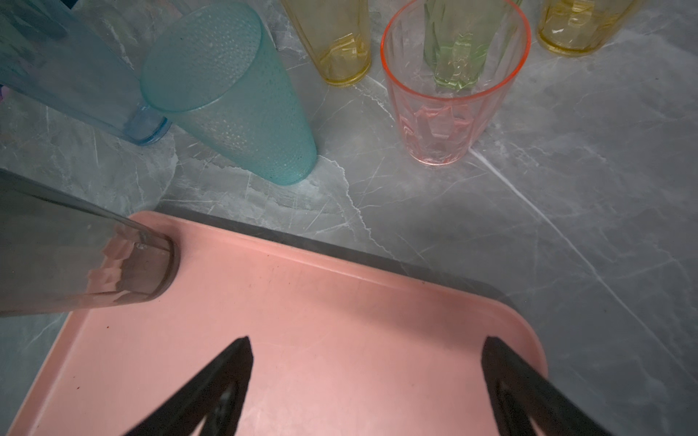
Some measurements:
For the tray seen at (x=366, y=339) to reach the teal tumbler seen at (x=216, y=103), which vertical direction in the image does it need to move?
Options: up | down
up
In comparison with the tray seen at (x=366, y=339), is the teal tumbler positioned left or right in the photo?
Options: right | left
left
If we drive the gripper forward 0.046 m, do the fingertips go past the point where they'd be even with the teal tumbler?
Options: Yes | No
No
